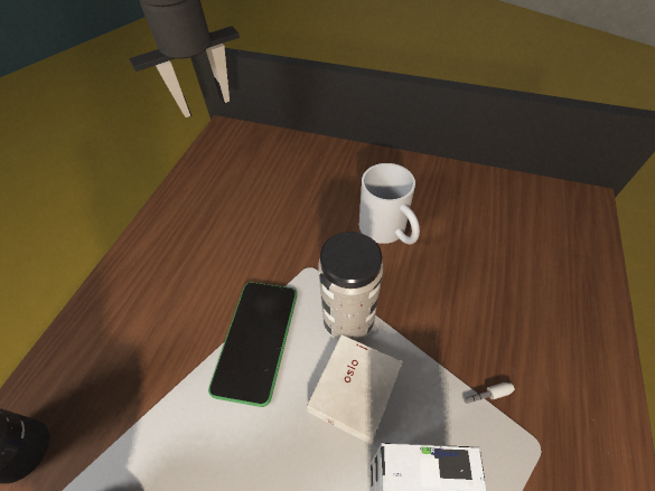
Q: What distance separates the jar at (x=349, y=284) from the camera (inches)? Round it.
A: approximately 14 inches
Q: How far apart are the surface at (x=327, y=337) and the mug at (x=387, y=213) in real space, point to point (inches)? Round it.
A: approximately 7 inches
Q: What's the camera's distance to the plug at (x=492, y=393) (inches)? Round it.
A: approximately 16 inches
Q: What's the range from the camera to the box at (x=355, y=388) (inches)? Round it.
A: approximately 16 inches
Q: Farther one, the surface at (x=111, y=95) or the surface at (x=37, y=461)?
A: the surface at (x=111, y=95)
Q: i need the depth for the surface at (x=411, y=69)
Use inches. Round it.
A: approximately 82 inches
Q: I need the actual distance from the box at (x=355, y=388) to the surface at (x=454, y=355), not the on-screen one. Use inches. Round it.
A: approximately 5 inches
